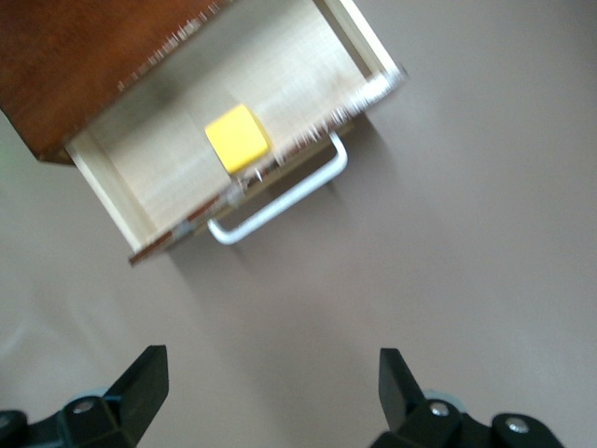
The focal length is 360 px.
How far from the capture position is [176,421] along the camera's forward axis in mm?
572

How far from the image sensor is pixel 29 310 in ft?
1.949

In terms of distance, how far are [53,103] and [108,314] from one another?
351mm

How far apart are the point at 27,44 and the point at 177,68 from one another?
0.460 feet

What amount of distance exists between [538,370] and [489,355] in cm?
6.8

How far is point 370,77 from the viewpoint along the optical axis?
38.8cm

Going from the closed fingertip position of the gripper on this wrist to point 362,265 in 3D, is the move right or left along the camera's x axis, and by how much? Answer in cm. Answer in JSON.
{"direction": "right", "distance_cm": 9.9}

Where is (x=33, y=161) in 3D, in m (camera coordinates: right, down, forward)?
(-0.429, -0.102, 0.573)

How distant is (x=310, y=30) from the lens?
39.2 centimetres

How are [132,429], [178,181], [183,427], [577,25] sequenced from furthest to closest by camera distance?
[183,427]
[577,25]
[178,181]
[132,429]

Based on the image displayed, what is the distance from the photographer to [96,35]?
336 millimetres

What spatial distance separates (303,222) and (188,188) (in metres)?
0.172

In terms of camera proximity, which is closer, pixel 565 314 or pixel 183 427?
pixel 565 314

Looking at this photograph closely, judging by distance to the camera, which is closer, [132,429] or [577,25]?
[132,429]

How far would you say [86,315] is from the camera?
0.580 m

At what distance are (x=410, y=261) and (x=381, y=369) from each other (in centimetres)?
38.4

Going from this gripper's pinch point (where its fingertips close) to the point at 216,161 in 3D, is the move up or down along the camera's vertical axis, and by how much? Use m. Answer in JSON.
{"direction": "up", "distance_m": 0.134}

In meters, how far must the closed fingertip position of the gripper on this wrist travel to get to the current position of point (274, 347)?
0.399

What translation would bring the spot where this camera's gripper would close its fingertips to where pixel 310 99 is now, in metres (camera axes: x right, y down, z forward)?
(0.021, -0.199, 0.235)

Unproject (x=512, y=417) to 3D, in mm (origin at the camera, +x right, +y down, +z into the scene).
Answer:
(58, 53, 98)

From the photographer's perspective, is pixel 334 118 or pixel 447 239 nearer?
pixel 334 118

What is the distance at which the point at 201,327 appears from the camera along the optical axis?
55.5cm

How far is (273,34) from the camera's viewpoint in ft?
1.303

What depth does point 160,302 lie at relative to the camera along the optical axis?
56.1 centimetres

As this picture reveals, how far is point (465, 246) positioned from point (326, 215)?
0.197m

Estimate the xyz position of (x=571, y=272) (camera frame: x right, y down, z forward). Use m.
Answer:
(0.364, 0.063, 0.481)

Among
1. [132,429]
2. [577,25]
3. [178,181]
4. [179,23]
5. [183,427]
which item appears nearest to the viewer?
[132,429]
